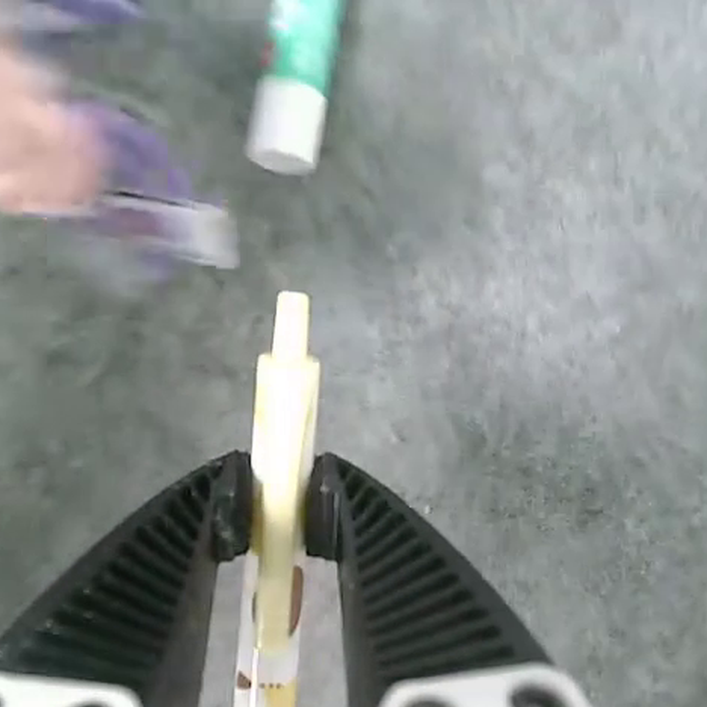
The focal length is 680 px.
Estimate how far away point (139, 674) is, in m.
0.080
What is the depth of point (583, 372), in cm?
21.6
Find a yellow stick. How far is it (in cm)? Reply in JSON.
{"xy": [284, 393], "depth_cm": 12.1}
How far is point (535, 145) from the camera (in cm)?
21.9
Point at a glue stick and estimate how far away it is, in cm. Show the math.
Pixel: (299, 68)
Edges: (261, 78), (330, 90)
Apparent size = √((330 − 261)² + (90 − 78)²) = 70 px
Physical size ≈ 2.1 cm
Depth = focal length × physical size ÷ apparent size = 680 × 2.1 ÷ 70 = 20.4 cm
